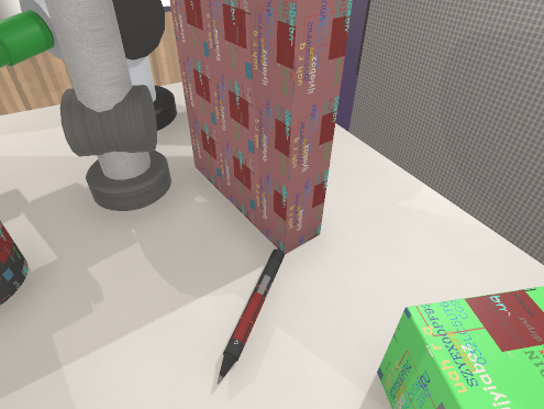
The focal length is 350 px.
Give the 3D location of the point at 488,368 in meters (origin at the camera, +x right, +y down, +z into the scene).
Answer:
(0.116, 0.088, 0.195)

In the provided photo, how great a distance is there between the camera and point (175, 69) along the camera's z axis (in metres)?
0.857

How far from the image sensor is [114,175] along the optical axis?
40.7 cm

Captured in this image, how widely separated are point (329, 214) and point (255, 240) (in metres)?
0.097

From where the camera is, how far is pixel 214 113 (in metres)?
0.373

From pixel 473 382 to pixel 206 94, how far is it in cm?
33.1

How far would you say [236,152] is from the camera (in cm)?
36.6

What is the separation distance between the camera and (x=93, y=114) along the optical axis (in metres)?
0.354

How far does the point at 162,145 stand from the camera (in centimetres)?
53.7

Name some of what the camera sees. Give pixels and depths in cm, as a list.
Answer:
- marker (251, 313): 30.3 cm

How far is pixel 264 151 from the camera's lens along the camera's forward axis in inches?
12.59

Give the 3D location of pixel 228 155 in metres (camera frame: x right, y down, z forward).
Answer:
(-0.049, -0.055, 0.388)

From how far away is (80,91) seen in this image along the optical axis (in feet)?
1.127

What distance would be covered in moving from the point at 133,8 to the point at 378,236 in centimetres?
43.9
